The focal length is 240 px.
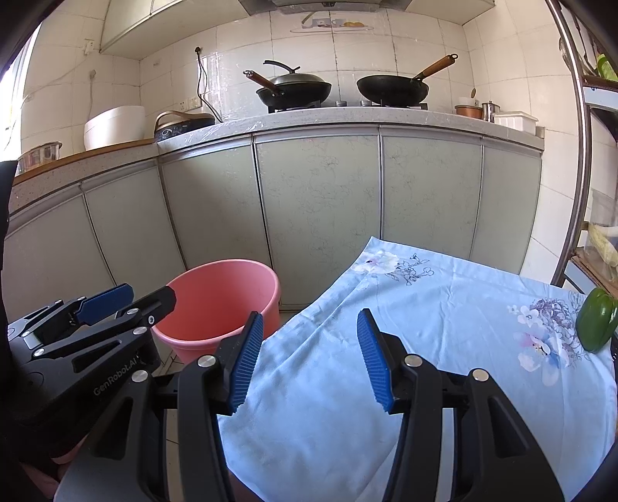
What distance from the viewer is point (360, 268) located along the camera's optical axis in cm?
39.5

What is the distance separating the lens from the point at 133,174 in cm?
57.7

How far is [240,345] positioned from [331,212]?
2.343 ft

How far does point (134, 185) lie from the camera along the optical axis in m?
0.585

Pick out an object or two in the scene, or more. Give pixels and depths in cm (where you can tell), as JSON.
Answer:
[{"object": "green pepper", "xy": [597, 324]}, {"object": "bucket", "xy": [232, 286], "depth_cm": 45.8}, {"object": "cloth", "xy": [425, 309], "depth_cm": 29.4}]

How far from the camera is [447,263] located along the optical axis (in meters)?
0.369

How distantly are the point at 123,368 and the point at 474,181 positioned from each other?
0.953 meters

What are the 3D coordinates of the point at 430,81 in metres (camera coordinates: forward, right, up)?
(0.935, 0.673, 0.974)

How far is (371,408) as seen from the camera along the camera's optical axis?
0.183 metres

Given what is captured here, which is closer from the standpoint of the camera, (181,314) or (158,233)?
(181,314)

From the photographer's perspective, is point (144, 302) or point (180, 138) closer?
point (144, 302)

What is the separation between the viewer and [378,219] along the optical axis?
773 millimetres

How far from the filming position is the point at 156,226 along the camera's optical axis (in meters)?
0.718

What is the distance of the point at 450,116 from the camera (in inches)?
22.48

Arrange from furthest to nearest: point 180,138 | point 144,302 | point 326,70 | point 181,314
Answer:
point 326,70
point 180,138
point 181,314
point 144,302

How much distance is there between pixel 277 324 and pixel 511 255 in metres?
1.073

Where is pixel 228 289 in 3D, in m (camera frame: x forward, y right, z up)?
(0.458, -0.167, -0.068)

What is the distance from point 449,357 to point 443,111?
4.472 feet
